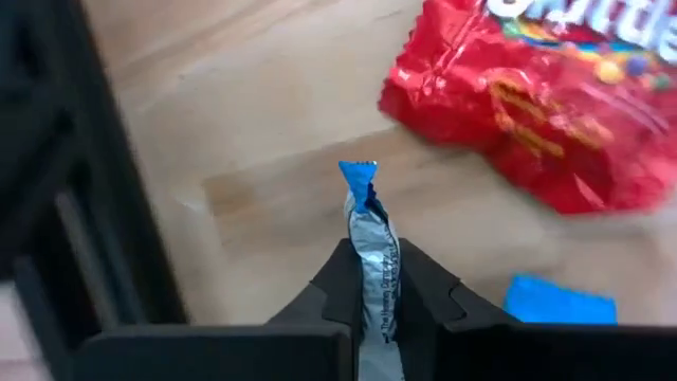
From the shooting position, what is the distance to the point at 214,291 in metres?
0.153

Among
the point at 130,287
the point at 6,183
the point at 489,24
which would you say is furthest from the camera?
the point at 130,287

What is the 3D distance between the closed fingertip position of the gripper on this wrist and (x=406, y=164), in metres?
0.032

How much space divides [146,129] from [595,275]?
17.5 centimetres

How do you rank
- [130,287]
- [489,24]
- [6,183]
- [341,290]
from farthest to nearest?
[130,287], [6,183], [489,24], [341,290]

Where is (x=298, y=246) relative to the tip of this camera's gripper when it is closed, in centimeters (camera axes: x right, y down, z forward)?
(-2.7, 0.2, 2.6)

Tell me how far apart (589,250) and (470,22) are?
78 millimetres

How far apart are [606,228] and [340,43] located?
10.1 centimetres

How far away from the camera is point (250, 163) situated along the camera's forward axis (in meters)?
0.133

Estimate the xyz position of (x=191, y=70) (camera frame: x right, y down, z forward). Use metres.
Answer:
(-0.058, -0.048, 0.132)

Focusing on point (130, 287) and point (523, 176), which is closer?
point (523, 176)

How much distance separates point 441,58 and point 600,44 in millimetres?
38

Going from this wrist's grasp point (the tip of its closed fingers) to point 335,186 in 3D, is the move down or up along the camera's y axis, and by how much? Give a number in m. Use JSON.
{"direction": "up", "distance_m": 0.022}

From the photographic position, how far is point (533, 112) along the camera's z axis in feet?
0.296

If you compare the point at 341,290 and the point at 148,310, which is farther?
the point at 148,310

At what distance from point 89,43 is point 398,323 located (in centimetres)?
15.9

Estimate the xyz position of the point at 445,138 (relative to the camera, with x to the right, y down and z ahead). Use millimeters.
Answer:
(32, -17, 105)

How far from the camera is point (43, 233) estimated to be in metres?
0.143

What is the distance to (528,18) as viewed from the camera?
0.088 m

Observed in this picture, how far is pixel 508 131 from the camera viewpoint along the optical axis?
94 millimetres

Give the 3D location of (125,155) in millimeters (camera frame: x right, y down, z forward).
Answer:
(-91, -16, 144)

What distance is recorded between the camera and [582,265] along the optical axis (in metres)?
0.107

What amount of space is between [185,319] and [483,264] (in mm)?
133

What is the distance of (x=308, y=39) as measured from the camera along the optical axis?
116 millimetres

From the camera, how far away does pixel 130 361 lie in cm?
3.6

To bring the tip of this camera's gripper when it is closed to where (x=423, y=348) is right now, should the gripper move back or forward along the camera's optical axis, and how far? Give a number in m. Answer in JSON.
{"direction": "back", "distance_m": 0.038}

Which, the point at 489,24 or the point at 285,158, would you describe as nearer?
the point at 489,24
